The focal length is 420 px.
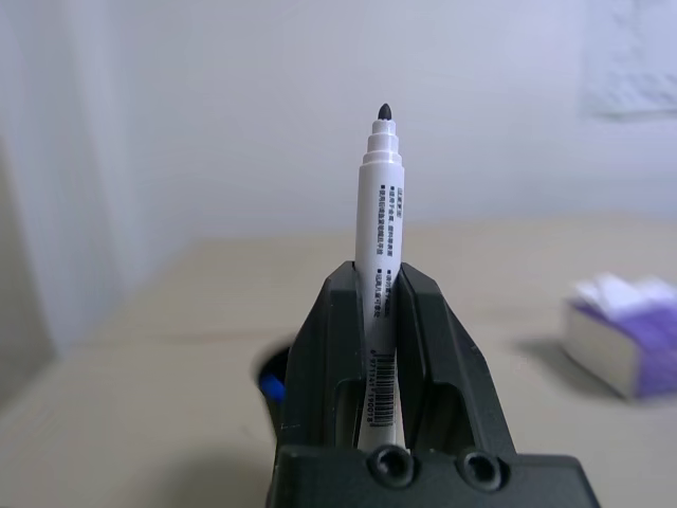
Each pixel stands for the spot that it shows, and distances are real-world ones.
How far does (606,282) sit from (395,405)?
1.253 ft

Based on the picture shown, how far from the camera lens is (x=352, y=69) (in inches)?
34.75

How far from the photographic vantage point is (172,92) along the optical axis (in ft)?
2.85

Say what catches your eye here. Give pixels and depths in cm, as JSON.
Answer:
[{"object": "marker", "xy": [380, 266], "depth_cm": 11.6}]

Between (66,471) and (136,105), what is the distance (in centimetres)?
76.7

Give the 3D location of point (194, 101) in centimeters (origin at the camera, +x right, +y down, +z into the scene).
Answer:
(-30.5, -33.1, 87.7)

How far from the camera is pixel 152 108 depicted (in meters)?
0.88

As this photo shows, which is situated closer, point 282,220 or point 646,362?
point 646,362

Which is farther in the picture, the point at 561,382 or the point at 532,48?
the point at 532,48

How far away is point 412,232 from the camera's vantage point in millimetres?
908

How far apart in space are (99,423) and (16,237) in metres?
0.63

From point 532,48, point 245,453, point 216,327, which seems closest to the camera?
point 245,453

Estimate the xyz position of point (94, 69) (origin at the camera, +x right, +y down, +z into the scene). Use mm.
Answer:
(-496, -383, 839)

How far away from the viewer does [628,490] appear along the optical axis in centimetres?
27.1

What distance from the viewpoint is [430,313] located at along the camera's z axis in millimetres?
98

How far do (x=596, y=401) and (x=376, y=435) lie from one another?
13.01 inches

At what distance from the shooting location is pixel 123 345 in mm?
521

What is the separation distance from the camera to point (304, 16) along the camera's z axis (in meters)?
0.85
